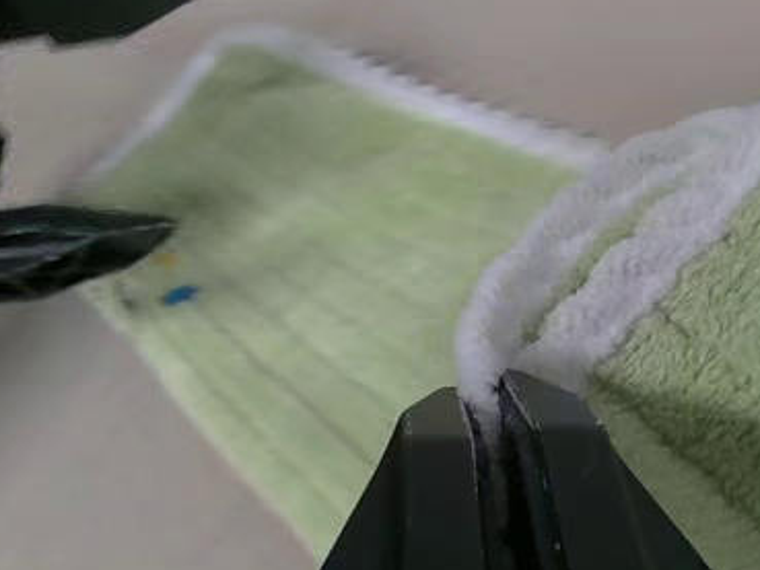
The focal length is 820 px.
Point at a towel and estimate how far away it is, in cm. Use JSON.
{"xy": [340, 196], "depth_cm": 23.2}
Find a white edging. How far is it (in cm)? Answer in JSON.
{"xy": [633, 280], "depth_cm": 10.5}
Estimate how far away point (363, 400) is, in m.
0.188
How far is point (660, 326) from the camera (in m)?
0.102
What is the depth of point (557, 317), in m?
0.103
